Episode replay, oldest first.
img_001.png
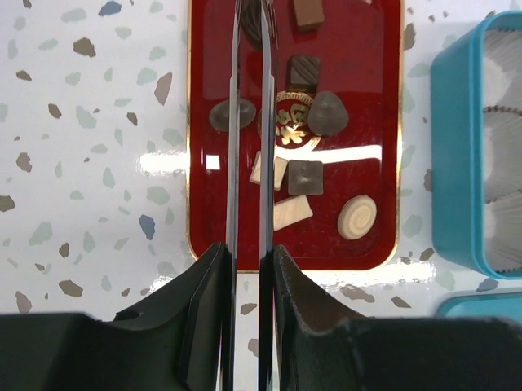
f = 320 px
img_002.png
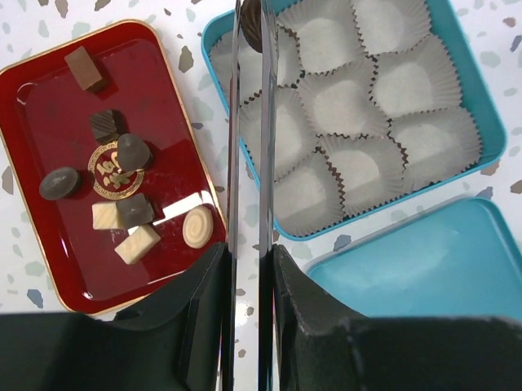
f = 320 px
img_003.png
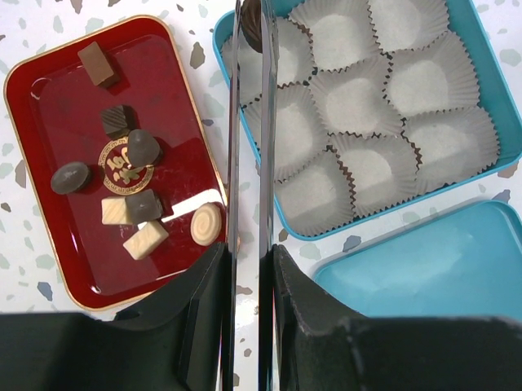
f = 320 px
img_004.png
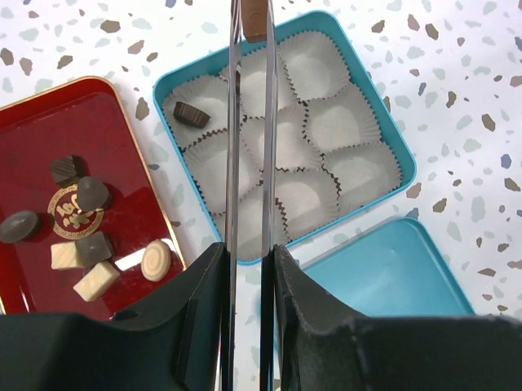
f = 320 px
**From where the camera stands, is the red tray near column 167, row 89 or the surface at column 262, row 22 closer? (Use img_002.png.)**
the surface at column 262, row 22

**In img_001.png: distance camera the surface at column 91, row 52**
approximately 10.3 in

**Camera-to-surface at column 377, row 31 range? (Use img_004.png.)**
approximately 13.8 in

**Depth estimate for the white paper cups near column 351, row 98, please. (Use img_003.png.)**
approximately 10.8 in

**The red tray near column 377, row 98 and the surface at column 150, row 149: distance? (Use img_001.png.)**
approximately 7.7 in

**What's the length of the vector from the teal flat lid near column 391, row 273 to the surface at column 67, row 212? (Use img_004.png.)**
approximately 13.0 in

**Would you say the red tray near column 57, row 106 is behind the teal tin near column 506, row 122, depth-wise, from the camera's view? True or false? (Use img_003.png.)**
true

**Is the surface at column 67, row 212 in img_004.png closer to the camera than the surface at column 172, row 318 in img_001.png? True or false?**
false

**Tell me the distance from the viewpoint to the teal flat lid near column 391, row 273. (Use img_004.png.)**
approximately 12.5 in

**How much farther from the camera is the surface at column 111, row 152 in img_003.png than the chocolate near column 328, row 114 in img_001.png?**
2.1 in

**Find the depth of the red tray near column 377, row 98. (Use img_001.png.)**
approximately 10.4 in

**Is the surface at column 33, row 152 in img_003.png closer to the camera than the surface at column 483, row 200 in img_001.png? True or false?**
false

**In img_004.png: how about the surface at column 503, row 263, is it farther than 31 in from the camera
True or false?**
false

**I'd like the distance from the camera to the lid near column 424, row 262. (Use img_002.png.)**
approximately 11.2 in

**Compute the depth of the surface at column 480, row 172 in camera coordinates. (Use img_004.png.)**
approximately 13.1 in

